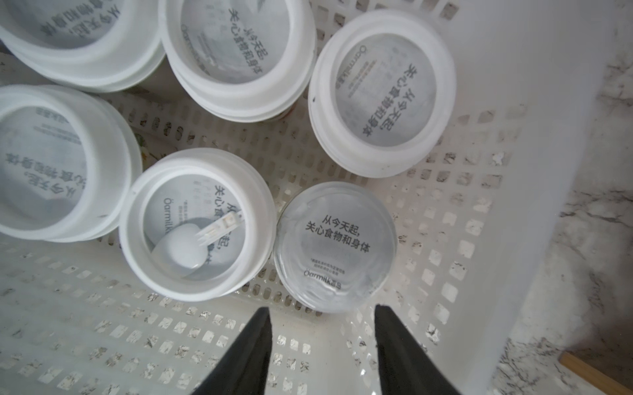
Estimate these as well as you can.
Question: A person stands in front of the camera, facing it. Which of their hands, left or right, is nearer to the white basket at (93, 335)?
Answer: right

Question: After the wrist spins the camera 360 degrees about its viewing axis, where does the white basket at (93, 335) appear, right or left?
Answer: left

